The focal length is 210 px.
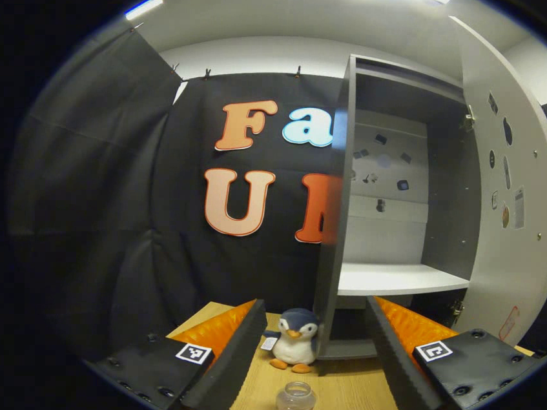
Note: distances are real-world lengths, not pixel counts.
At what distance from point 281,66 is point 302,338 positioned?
134.0 centimetres

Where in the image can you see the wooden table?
(346,396)

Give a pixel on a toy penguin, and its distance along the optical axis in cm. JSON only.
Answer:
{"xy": [295, 347], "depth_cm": 41.1}

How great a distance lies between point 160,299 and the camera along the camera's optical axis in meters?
0.804

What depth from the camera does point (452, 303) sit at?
0.312 metres

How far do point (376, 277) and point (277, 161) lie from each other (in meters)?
0.611

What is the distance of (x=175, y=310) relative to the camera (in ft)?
2.762

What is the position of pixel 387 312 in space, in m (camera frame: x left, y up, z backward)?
(-0.072, -0.082, -0.104)

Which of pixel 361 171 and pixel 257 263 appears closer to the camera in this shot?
pixel 361 171

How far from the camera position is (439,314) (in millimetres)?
349

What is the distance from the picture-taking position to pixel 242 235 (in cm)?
80.9

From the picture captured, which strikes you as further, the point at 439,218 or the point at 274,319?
the point at 274,319

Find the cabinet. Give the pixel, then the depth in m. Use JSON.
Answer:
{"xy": [398, 199], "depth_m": 0.585}

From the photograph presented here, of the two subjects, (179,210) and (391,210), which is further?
(179,210)

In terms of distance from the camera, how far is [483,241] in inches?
10.48

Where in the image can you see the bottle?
(295, 403)

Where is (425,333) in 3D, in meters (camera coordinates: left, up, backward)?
(-0.077, -0.080, -0.067)

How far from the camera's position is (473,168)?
32.5cm

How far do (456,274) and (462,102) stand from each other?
1.831ft

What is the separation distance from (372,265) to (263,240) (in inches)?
16.51

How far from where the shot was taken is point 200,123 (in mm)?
918
